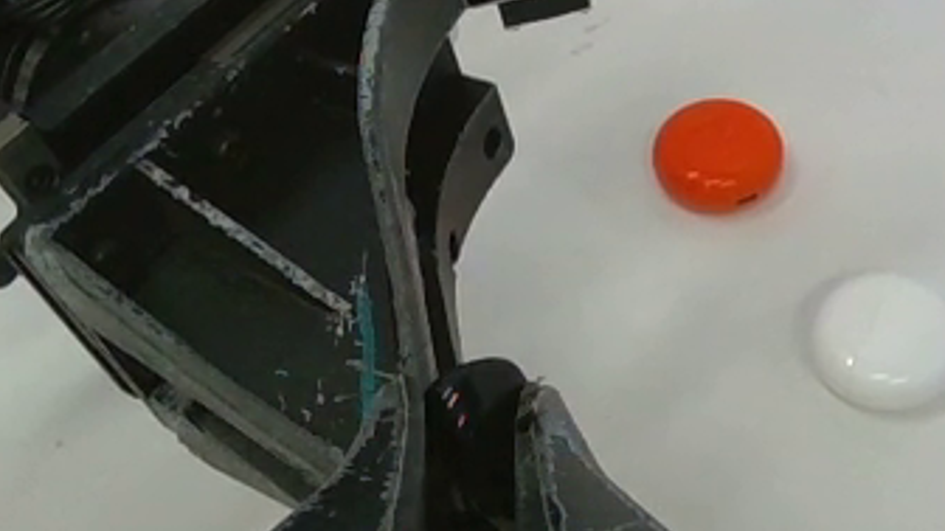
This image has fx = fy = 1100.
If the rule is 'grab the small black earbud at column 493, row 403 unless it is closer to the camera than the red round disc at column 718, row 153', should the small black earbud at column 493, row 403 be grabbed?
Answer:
no
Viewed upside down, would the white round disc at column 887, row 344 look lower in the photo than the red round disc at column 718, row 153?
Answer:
no
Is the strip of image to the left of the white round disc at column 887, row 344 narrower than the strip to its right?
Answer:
no
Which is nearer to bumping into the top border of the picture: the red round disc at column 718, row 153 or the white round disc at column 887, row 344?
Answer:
the red round disc
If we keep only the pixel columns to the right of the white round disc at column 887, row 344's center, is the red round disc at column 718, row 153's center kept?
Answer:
no
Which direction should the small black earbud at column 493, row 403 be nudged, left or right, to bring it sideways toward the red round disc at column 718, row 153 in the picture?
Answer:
right
